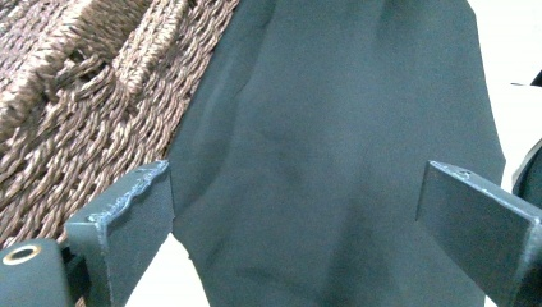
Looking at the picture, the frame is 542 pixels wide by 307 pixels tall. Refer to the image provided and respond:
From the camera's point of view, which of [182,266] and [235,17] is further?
[235,17]

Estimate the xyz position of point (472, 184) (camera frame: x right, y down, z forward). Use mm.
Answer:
(54, 8, 73)

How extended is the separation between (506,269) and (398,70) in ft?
0.53

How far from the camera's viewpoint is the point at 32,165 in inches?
4.77

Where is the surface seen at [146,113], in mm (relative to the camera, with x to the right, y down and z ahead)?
(-85, -27, 188)

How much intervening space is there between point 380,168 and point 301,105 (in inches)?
2.66

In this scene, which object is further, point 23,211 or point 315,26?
point 315,26

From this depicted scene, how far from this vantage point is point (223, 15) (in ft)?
0.82

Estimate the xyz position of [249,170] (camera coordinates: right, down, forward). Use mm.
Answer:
(-14, 11, 183)

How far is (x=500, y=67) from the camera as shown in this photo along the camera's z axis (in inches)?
8.67

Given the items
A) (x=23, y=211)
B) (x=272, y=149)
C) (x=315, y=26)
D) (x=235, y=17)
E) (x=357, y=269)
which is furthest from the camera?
(x=235, y=17)

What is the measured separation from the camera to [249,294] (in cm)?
15.6

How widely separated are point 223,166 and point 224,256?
0.06m

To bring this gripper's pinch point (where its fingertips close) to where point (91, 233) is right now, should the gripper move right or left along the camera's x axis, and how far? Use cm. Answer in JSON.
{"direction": "left", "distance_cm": 4.7}

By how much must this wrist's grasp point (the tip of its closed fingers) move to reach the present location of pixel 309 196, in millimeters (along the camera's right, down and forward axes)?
(14, 19, 56)

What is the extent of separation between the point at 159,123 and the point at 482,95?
0.23 m

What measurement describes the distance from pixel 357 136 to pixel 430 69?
76mm

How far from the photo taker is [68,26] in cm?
12.1

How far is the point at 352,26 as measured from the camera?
0.705ft

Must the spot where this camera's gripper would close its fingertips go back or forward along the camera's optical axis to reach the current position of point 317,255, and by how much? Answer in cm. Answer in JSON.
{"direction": "forward", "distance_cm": 4.4}

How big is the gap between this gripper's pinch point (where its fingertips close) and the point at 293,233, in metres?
0.06

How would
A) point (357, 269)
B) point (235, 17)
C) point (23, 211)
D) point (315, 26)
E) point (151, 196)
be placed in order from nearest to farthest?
1. point (151, 196)
2. point (23, 211)
3. point (357, 269)
4. point (315, 26)
5. point (235, 17)

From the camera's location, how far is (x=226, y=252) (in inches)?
6.36

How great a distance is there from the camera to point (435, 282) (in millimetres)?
154

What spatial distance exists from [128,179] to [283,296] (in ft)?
0.37

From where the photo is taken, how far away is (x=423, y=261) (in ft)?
0.52

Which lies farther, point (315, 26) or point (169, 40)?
point (315, 26)
